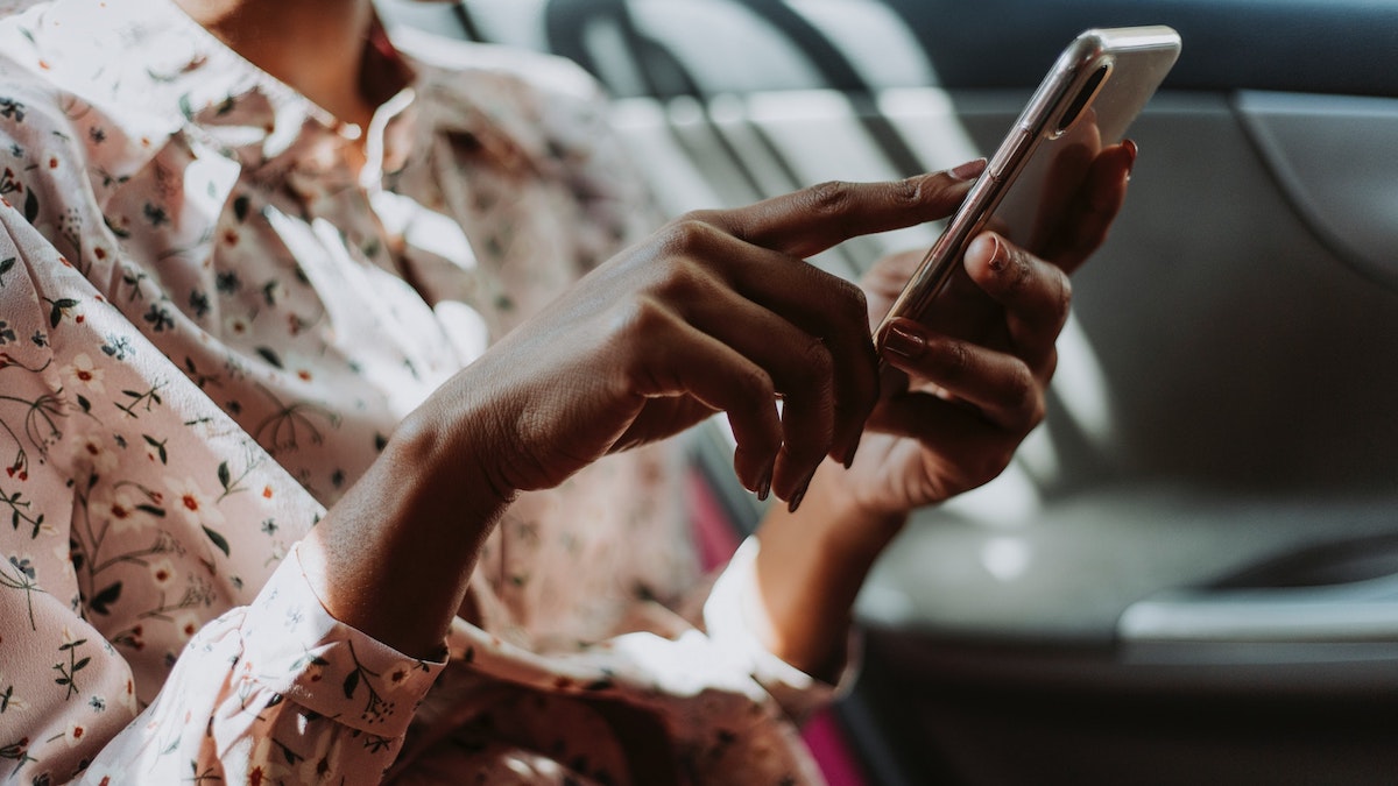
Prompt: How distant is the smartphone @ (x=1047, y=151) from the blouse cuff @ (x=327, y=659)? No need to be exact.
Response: 11 inches

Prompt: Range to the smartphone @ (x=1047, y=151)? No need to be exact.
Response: 20 inches

